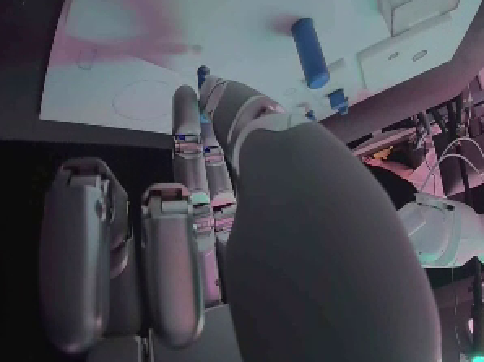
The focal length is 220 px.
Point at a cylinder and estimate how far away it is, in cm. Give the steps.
Location: (307, 46)
Edges: (300, 19), (320, 86)
Span in the image = sqrt((320 - 300)^2 + (86 - 19)^2) = 70 px
Physical span: about 4.2 cm
Distance from the camera = focal length * physical span / span in the image = 220 * 4.2 / 70 = 13.2 cm
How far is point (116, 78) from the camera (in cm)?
14.9
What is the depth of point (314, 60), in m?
0.130
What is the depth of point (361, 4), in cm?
14.5
